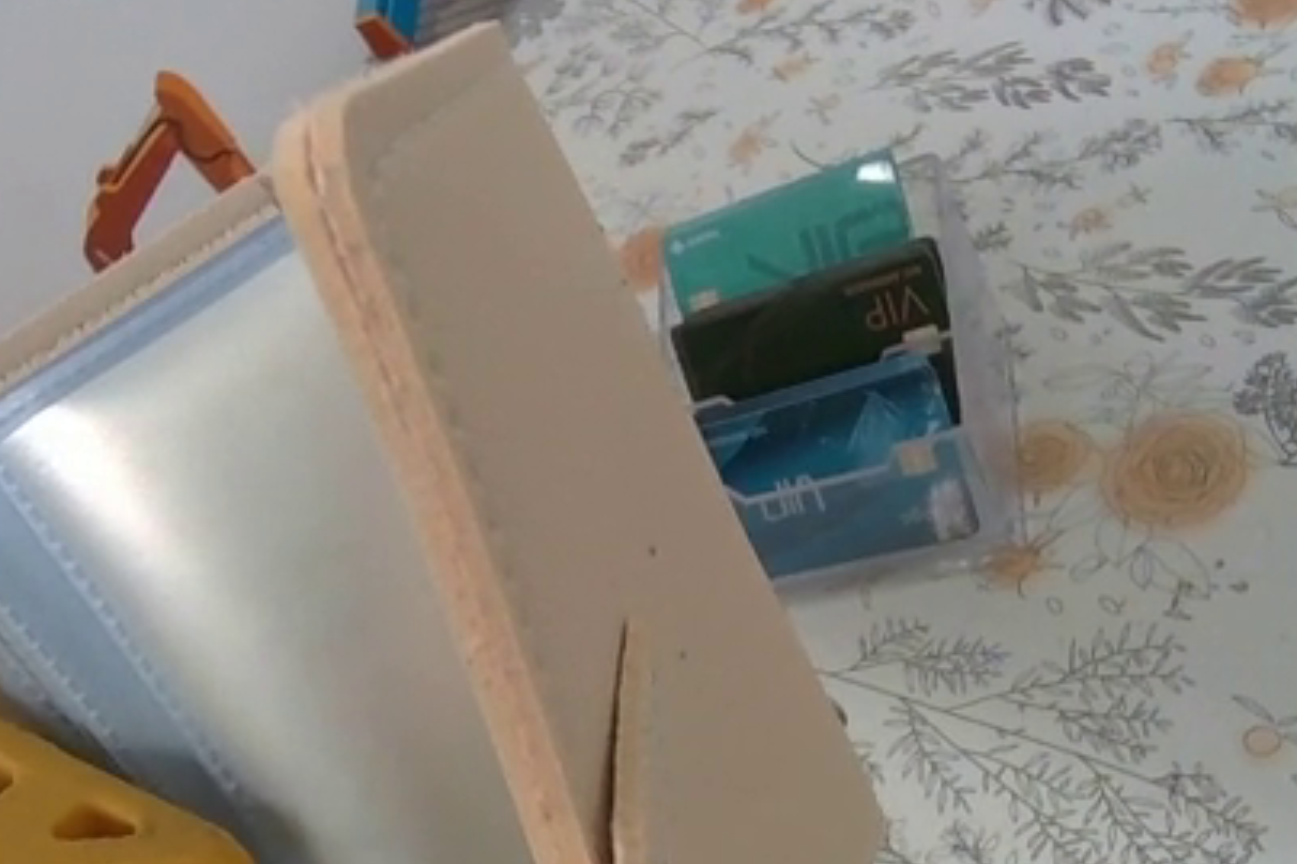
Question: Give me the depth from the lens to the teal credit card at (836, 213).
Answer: 415 millimeters from the camera.

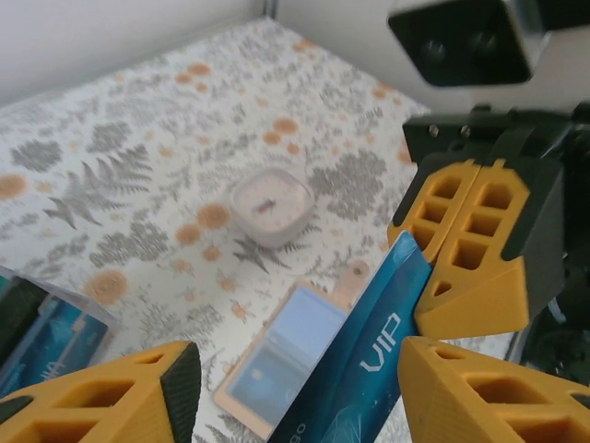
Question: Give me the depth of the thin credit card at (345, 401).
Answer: 112 millimeters from the camera.

